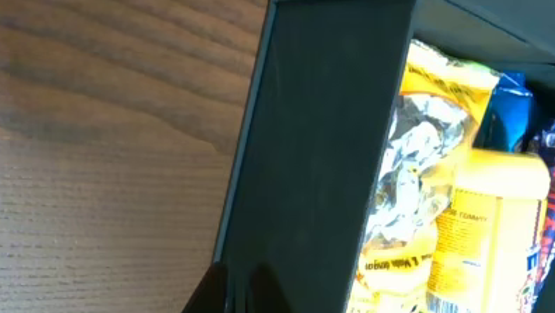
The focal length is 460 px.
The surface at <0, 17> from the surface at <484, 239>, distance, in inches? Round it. 9 in
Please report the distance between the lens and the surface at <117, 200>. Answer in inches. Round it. 7 in
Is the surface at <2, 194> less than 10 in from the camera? Yes
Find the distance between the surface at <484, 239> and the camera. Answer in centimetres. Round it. 23 cm
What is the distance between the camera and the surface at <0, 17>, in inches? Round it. 6 in
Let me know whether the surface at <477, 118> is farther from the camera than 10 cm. Yes
